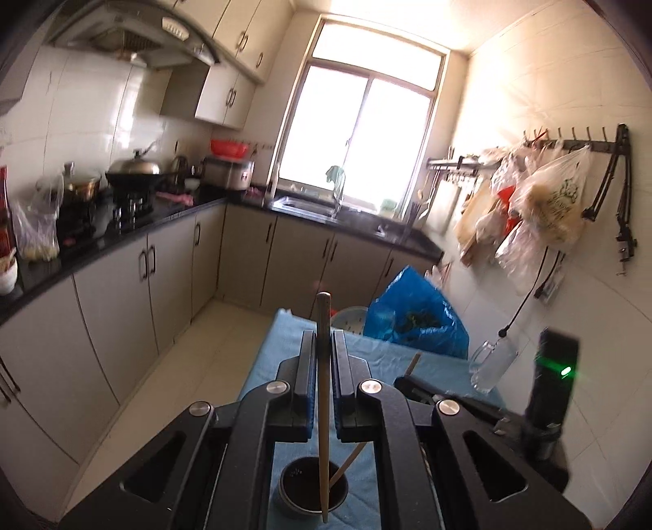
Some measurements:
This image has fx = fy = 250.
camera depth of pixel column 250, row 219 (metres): 1.51
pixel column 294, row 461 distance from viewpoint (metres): 0.23
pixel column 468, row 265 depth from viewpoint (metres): 1.11
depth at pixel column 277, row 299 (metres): 1.73
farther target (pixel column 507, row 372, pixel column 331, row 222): pixel column 331, row 222
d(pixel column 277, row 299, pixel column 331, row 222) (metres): 0.66
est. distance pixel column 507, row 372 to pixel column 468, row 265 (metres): 0.60
